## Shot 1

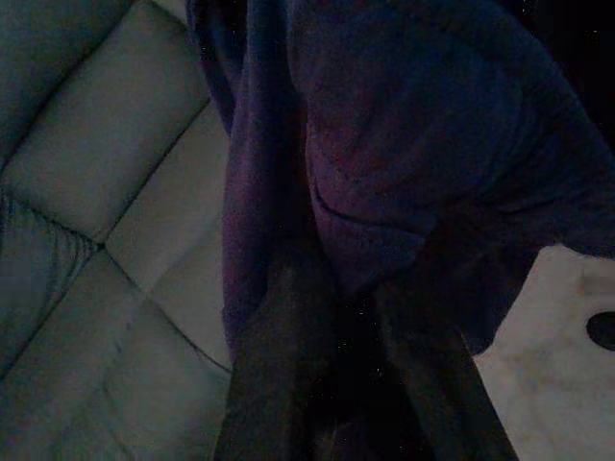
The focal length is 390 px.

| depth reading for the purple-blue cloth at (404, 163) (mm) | 58 |
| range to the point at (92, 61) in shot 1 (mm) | 795 |
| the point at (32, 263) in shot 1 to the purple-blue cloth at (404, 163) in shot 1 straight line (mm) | 884 |
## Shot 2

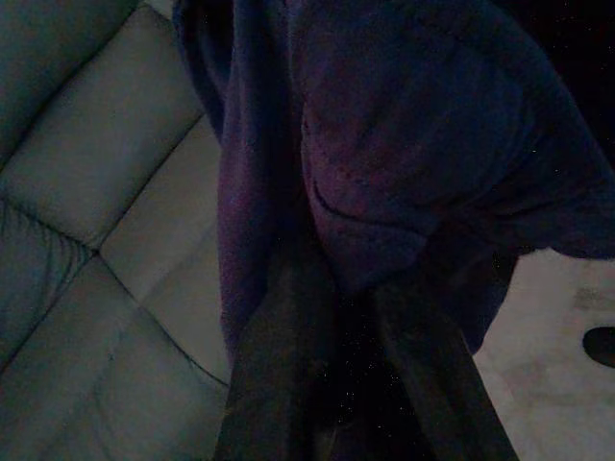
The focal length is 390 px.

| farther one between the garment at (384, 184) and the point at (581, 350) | point at (581, 350) |
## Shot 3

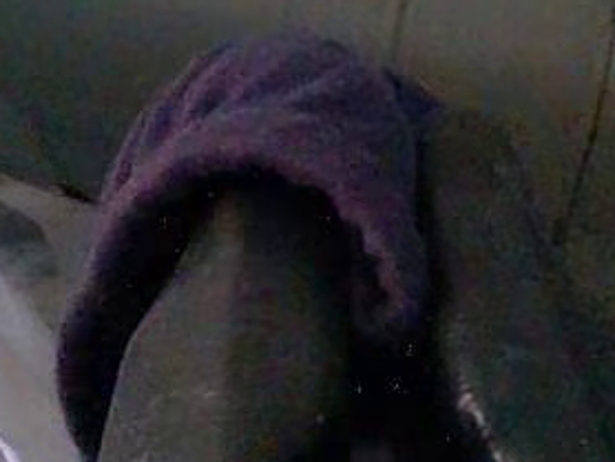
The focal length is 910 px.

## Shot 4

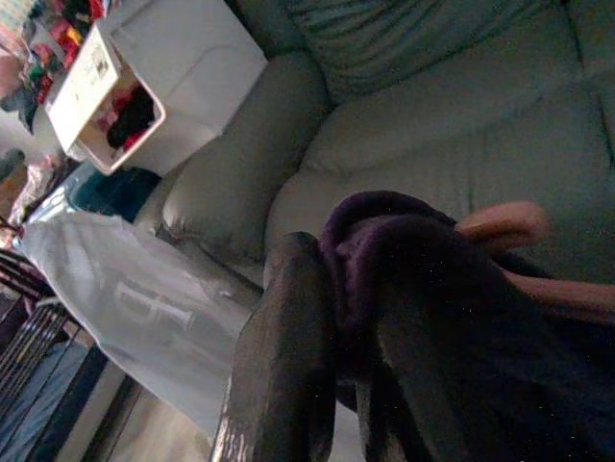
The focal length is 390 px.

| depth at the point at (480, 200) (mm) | 464 |
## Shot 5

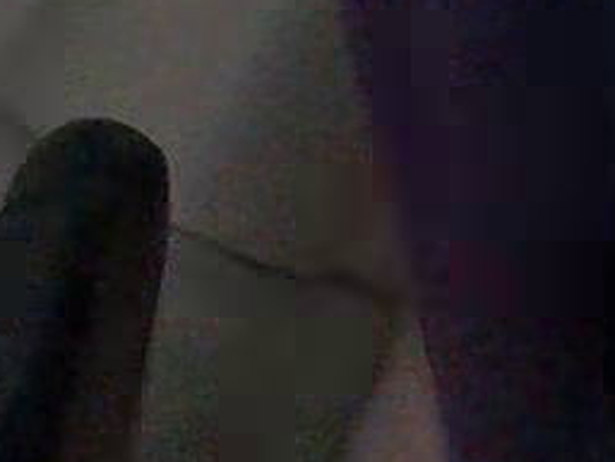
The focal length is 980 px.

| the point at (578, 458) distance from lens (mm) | 89 |
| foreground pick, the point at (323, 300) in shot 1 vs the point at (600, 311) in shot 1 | point at (323, 300) in shot 1 |
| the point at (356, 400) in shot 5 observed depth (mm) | 807 |
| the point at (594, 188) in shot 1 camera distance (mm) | 63 |
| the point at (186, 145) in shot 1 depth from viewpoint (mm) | 802 |
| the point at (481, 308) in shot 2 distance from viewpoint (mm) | 113 |
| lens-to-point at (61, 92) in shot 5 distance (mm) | 557 |
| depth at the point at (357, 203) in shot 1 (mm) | 64 |
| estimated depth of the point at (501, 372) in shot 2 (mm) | 650 |
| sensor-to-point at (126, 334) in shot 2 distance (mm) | 585 |
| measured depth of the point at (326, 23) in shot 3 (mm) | 626 |
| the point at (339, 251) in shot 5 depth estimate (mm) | 640 |
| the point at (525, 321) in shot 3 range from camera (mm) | 62 |
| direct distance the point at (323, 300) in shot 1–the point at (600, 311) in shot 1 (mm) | 732 |
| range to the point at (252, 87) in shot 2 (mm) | 86 |
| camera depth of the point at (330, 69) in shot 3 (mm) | 80 |
